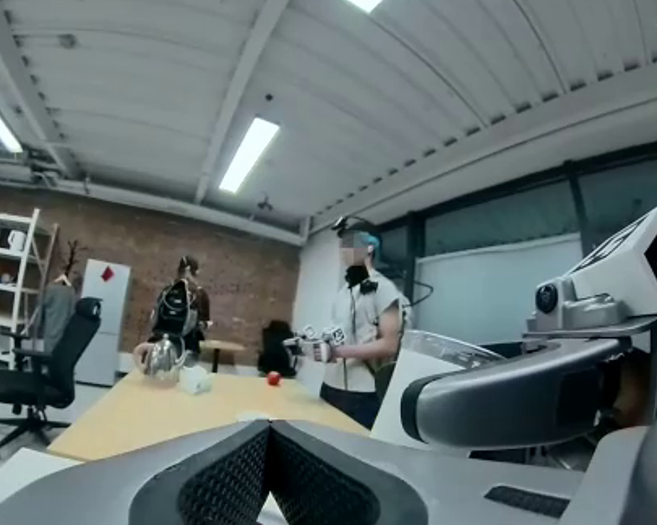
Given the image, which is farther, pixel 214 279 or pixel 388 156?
pixel 214 279

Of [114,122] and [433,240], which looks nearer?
[114,122]

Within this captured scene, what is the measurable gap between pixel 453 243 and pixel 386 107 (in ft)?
5.02

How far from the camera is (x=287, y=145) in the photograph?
2.42 meters

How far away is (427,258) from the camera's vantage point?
2.75 meters

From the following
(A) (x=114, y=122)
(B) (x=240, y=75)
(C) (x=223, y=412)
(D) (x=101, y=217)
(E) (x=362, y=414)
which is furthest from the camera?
(D) (x=101, y=217)

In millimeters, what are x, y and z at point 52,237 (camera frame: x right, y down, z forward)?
(-3545, -503, 1996)

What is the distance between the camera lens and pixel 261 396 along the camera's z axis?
1050mm

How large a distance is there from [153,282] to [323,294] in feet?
8.11

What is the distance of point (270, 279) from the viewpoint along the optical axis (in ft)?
12.97

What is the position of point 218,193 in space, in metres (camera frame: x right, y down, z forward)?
(-1.571, -1.063, 3.349)

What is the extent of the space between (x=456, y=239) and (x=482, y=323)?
93.1 centimetres

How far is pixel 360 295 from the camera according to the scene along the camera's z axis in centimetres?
130.4

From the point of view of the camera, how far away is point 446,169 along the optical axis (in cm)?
225.0

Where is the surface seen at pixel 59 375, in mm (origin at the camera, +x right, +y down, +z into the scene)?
(-1735, 703, 886)

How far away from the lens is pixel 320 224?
3869 mm

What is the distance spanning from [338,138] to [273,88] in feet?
2.57

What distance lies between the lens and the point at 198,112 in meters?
1.90

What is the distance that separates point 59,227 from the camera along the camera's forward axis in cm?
212.4

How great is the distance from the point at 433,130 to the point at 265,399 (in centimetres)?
244.7

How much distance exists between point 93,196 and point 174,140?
156.7cm

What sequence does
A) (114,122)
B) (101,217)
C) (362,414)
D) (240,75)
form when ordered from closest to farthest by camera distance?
1. (362,414)
2. (240,75)
3. (114,122)
4. (101,217)

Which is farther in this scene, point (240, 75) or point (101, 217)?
point (101, 217)
